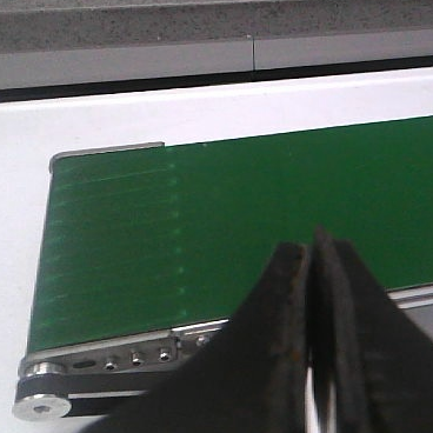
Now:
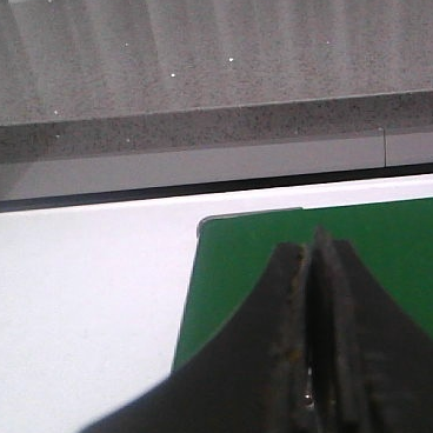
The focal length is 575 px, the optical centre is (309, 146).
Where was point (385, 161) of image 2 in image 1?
[254, 65]
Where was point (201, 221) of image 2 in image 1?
[53, 157]
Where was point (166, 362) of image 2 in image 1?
[29, 298]
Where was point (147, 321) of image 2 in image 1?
[4, 253]
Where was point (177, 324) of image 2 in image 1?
[36, 254]
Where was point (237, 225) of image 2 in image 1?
[93, 162]
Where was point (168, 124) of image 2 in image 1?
[8, 25]
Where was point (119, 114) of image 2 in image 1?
out of view
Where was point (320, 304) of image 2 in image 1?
on the gripper
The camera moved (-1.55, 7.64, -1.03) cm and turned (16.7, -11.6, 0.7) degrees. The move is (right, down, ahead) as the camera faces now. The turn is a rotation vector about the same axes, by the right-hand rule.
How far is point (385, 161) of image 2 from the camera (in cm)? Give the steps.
Same point in image 1: (254, 65)
Lens distortion: small
Corrected for the turn = (254, 65) rotated by (-16.7, 11.6, -0.7) degrees = (372, 234)
Parallax in y = 234 - 161 = 73 px
Pixels from centre = 234 - 146 = 88 px
Depth = (focal length * move down - pixels from centre * move ahead) / parallax = (575 * 7.64 - 88 * (-1.03)) / 73 = (4393 - (-90.64)) / 73 = 4483.64 / 73 = 61.4 cm
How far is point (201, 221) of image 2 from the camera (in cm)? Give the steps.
Same point in image 1: (53, 157)
Lens distortion: small
Corrected for the turn = (53, 157) rotated by (-16.7, 11.6, -0.7) degrees = (176, 327)
Parallax in y = 327 - 221 = 106 px
Pixels from centre = 327 - 146 = 181 px
Depth = (focal length * move down - pixels from centre * move ahead) / parallax = (575 * 7.64 - 181 * (-1.03)) / 106 = (4393 - (-186.43)) / 106 = 4579.43 / 106 = 43.2 cm
